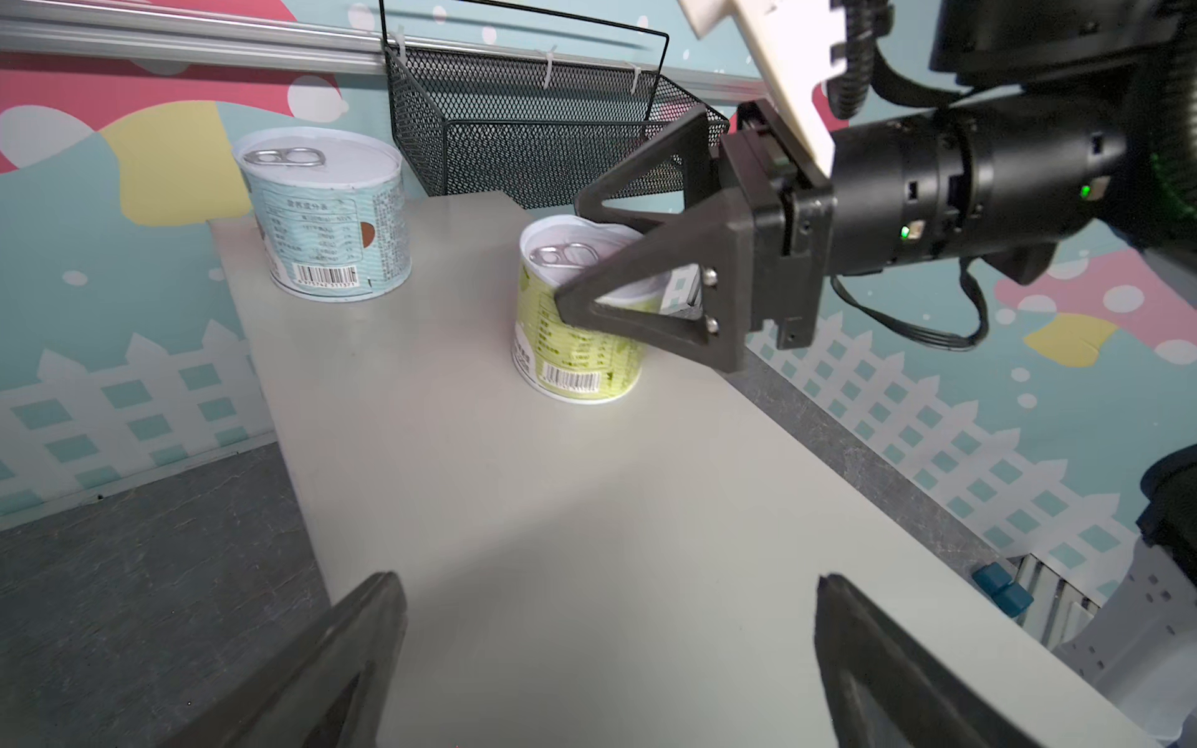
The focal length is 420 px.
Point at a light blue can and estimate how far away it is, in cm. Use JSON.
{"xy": [328, 220], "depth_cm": 20.6}
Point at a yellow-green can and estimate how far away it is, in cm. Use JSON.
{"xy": [577, 362], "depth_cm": 19.9}
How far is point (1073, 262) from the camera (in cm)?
54.4
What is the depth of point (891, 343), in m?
0.738
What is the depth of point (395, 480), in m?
0.166
